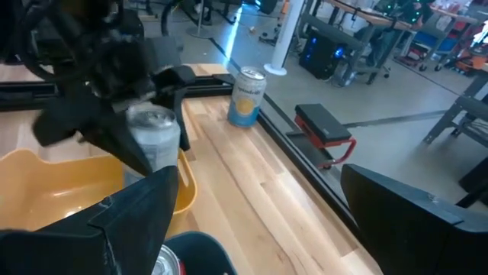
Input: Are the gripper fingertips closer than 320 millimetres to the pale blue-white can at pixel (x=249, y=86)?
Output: no
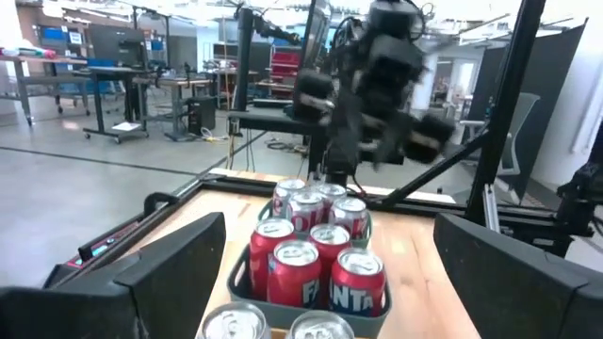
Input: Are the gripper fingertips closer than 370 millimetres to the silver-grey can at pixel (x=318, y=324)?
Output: yes
